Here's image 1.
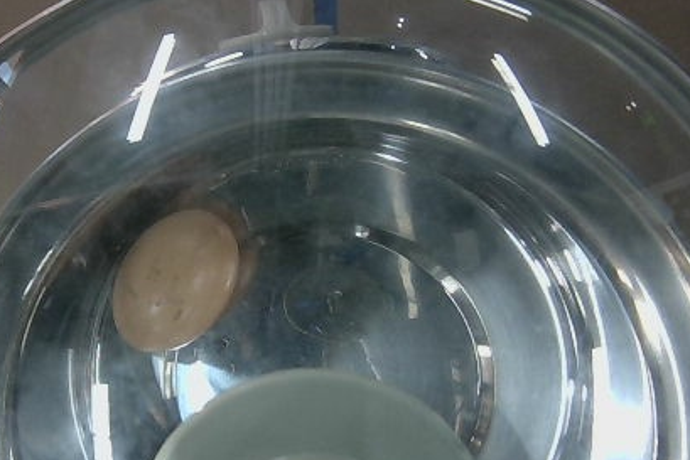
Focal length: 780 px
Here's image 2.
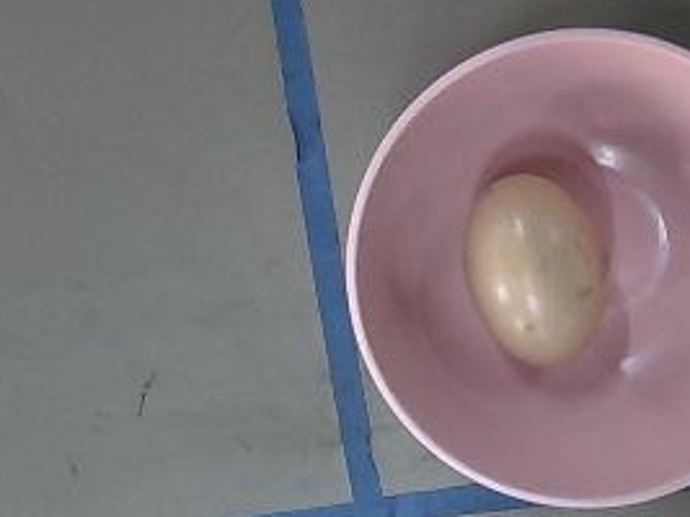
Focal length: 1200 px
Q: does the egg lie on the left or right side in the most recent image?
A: right
